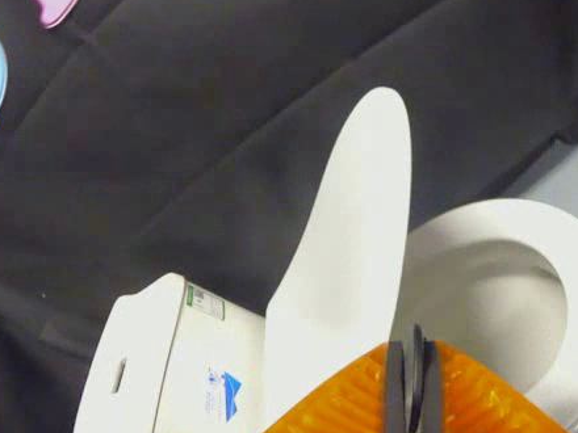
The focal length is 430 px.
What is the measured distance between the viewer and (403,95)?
0.712 metres

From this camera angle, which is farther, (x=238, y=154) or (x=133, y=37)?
(x=238, y=154)

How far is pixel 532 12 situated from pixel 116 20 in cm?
74.0

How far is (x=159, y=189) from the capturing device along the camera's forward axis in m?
0.854

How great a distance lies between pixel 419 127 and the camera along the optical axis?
2.489ft

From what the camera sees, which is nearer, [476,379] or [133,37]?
[476,379]

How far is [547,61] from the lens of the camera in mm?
661

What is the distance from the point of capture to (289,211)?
2.928 feet

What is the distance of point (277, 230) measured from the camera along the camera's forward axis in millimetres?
925

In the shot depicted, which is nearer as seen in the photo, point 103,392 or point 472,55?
point 103,392

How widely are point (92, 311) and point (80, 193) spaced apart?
18.21 inches

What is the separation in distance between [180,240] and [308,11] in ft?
1.980

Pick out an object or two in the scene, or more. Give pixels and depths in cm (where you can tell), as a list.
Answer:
- seat ring (568,280)
- open bowl (502,312)
- tank (154,378): 45.2 cm

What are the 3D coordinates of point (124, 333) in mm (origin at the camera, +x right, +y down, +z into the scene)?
(-248, 192, 571)

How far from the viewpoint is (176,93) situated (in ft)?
2.350

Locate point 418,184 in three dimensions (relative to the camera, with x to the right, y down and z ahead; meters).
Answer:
(0.264, -0.075, 0.851)

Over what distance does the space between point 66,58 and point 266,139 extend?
0.432m

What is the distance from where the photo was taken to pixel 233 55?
0.670 m
